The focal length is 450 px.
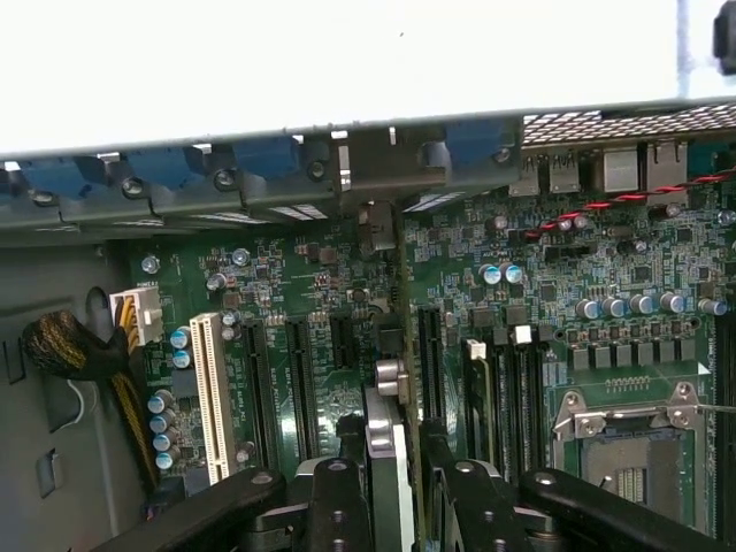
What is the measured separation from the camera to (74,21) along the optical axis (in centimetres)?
5.5

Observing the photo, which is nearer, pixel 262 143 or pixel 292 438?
pixel 262 143

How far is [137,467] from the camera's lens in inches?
8.33

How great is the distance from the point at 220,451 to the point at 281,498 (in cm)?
11.7

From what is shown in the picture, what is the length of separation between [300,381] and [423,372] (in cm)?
5.8

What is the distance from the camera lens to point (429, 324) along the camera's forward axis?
207 millimetres

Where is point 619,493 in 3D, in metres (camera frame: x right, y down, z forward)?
(0.125, 0.105, 0.222)

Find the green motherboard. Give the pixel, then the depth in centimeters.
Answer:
(552,263), 21.3 centimeters

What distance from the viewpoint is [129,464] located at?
0.205 metres

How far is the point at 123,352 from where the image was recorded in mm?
166

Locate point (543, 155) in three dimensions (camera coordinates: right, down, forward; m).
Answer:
(0.075, -0.054, 0.192)

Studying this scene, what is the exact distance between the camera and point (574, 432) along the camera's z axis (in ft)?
0.710

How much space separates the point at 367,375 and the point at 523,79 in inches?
6.80

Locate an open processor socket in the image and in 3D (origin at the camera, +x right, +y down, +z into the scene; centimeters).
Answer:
(626, 442), at (12.7, 7.9, 21.9)

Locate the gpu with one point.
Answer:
[389,403]

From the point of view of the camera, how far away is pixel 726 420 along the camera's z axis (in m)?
0.220

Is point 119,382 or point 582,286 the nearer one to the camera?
point 119,382

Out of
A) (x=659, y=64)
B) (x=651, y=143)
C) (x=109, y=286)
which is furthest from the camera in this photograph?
(x=109, y=286)

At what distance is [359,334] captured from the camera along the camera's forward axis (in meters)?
0.213

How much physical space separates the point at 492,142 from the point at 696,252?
182 millimetres
